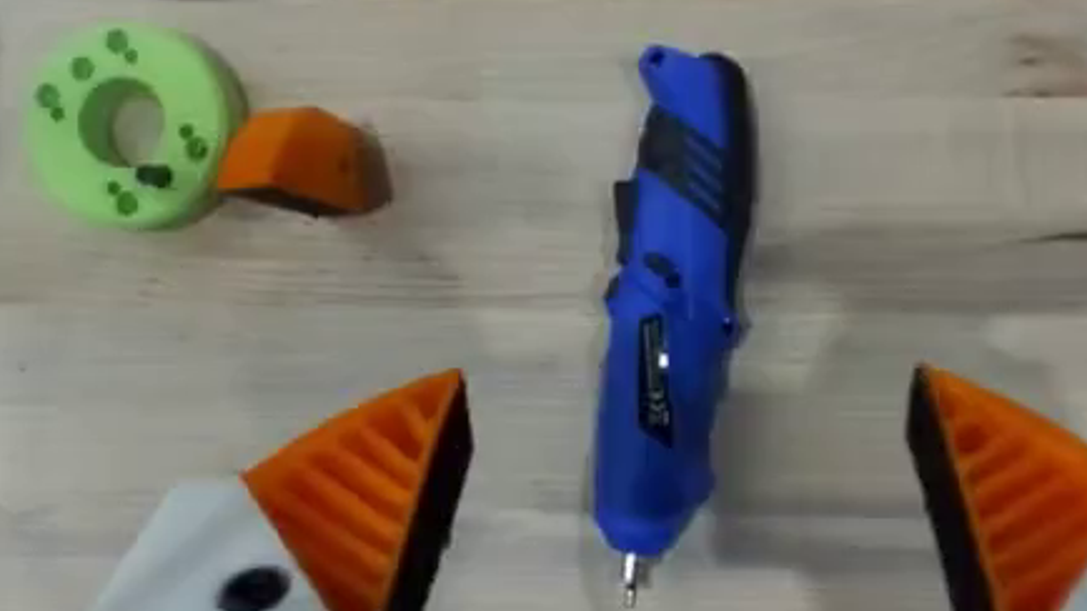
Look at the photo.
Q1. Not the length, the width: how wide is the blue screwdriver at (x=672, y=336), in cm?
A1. The blue screwdriver at (x=672, y=336): about 5.3 cm.

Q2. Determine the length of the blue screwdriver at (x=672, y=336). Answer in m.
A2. Approximately 0.203 m.

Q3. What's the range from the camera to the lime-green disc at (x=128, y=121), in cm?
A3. That's 40.5 cm.

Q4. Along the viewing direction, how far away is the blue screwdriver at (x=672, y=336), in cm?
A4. It's roughly 35.5 cm from the lens.

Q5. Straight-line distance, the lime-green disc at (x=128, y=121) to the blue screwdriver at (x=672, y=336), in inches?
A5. I get 10.4 in.

